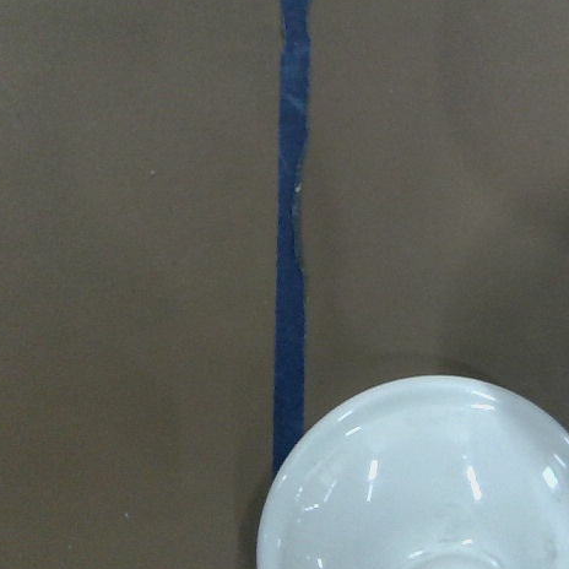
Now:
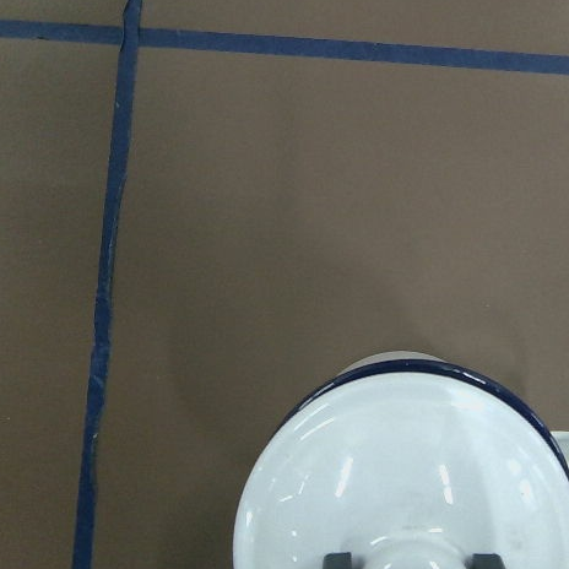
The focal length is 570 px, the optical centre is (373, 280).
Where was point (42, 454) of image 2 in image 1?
[215, 222]
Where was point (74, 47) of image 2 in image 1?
out of view
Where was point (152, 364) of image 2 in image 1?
[383, 67]
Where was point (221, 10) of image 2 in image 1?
out of view
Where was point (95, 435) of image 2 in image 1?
[299, 186]
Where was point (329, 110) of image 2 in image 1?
out of view
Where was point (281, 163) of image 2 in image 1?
out of view
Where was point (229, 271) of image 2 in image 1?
out of view
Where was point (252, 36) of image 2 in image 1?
out of view
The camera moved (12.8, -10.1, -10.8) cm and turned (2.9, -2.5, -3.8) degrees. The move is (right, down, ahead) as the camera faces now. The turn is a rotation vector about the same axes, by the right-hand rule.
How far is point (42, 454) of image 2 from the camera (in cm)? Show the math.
In image 1: (215, 222)
Lens distortion: small
With the camera's turn undone = (215, 222) rotated by (-2.9, 2.5, 3.8) degrees = (245, 242)
Disparity in y = 242 − 454 = -212 px
Pixels from centre = 242 − 280 = -38 px
Depth = (focal length × move down − pixels from centre × move ahead) / disparity = (570 × (-10.1) − (-38) × (-10.8)) / (-212) = (-5757 − 410.4) / (-212) = -6167.4 / (-212) = 29.1 cm
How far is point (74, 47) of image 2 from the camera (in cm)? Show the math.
In image 1: out of view, so can't triangulate
Depth ≈ 29.8 cm
